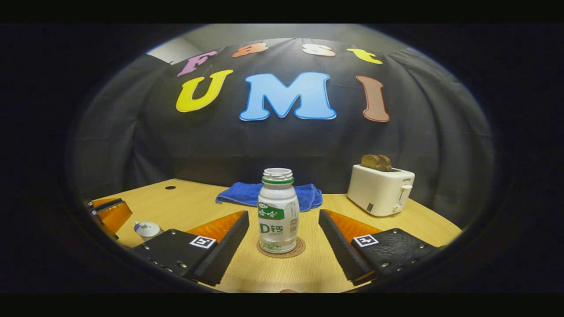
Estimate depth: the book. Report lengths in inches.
I can't spot any book.
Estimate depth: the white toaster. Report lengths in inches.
The camera sees the white toaster at a depth of 11.6 in.
